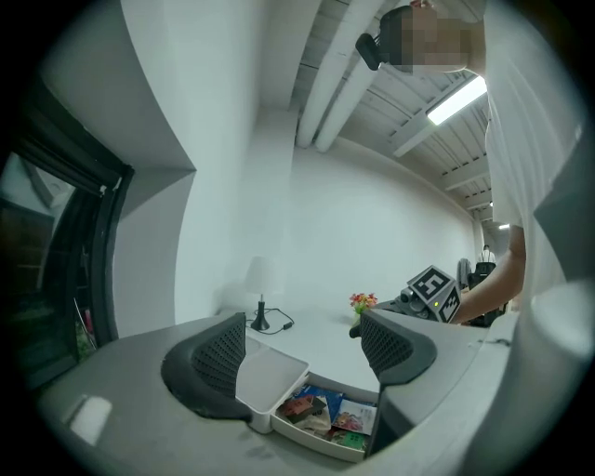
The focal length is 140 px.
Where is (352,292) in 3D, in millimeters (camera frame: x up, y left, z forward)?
(-498, -499, 1215)

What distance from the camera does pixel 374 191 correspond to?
1.482m

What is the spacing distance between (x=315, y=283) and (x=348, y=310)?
34.6 cm

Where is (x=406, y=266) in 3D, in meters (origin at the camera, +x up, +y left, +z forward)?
(-0.326, -1.279, 1.417)

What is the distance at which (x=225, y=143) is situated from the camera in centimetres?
52.4

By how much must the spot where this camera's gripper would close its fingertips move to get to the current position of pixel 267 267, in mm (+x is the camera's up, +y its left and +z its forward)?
(-76, 154, 516)

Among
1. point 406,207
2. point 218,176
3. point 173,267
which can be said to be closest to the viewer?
point 173,267

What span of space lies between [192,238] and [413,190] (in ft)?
8.247

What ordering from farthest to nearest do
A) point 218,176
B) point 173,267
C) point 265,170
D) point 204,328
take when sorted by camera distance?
point 265,170, point 218,176, point 173,267, point 204,328

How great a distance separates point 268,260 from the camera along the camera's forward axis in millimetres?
639

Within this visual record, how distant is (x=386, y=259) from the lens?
136.2 centimetres

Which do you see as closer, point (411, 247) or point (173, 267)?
point (173, 267)

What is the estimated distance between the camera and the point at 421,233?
156.3 centimetres

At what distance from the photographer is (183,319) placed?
1.093 ft

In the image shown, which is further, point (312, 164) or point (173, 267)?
point (312, 164)

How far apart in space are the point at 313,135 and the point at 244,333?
1666 millimetres

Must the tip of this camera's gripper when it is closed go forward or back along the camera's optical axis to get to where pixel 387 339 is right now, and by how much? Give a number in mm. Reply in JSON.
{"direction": "back", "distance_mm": 57}

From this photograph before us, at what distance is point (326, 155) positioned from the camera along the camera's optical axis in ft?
4.702

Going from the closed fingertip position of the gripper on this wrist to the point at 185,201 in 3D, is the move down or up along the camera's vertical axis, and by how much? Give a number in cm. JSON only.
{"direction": "up", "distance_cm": 16.4}

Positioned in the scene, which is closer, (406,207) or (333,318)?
(333,318)

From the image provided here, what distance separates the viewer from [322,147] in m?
1.382

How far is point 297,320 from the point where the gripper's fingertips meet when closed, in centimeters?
79.3

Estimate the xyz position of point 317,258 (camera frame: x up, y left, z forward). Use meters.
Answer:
(-0.173, -0.159, 1.202)

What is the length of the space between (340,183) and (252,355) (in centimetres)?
152.9

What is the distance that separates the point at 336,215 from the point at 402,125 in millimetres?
1611

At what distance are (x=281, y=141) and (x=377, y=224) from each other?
1287 mm

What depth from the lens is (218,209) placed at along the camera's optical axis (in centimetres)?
61.6
